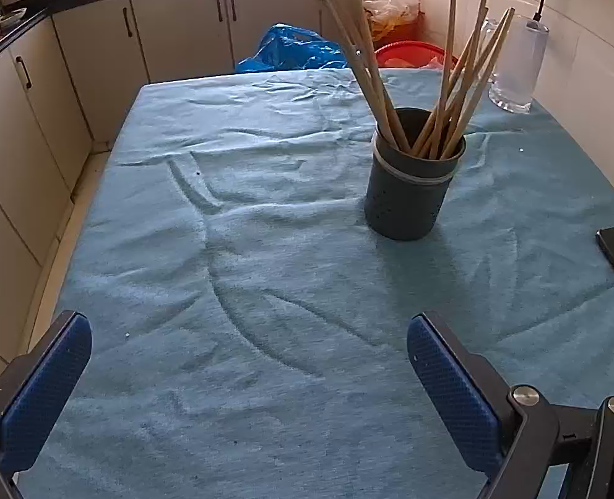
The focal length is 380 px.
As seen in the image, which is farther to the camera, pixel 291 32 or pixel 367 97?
pixel 291 32

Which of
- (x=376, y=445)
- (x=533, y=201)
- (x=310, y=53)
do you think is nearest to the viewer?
(x=376, y=445)

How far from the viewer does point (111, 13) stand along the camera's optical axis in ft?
3.663

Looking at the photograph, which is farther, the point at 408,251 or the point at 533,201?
the point at 533,201

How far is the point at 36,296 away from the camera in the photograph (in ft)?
3.424

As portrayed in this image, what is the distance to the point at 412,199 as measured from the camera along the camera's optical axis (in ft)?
1.041

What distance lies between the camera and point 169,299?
30.8 cm

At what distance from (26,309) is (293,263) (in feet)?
3.624

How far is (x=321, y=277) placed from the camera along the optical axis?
332 mm

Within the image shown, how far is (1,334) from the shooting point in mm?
823

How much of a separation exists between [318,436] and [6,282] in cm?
109.8

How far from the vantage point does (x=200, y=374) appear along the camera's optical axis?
0.881 feet

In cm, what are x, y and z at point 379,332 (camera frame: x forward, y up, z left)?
(29.9, -6.7, -5.9)

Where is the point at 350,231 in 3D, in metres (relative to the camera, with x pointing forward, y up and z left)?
(0.365, 0.016, -0.042)

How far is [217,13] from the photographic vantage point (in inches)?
47.96

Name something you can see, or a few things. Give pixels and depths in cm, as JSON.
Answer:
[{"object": "wrinkled blue cloth", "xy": [254, 350], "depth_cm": 28.5}, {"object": "dark round holder", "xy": [415, 187], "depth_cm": 30.6}]

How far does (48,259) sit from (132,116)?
37.99 inches

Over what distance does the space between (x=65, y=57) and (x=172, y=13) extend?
0.514 meters
